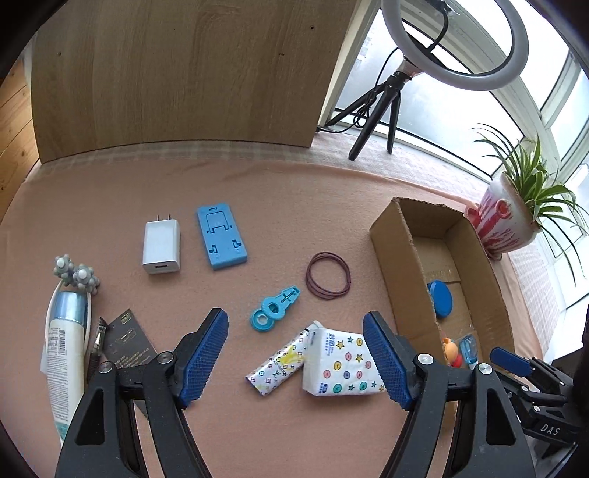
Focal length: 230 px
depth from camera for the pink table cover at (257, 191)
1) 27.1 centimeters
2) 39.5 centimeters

1

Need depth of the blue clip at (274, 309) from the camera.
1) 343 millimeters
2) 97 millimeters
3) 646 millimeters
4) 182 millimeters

4

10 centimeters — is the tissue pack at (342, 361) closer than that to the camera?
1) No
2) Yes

1

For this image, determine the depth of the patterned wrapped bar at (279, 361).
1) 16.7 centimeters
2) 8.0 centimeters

1

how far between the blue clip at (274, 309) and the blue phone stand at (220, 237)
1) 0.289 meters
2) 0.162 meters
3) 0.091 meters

3

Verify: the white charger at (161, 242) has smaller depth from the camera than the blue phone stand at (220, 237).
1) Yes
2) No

1

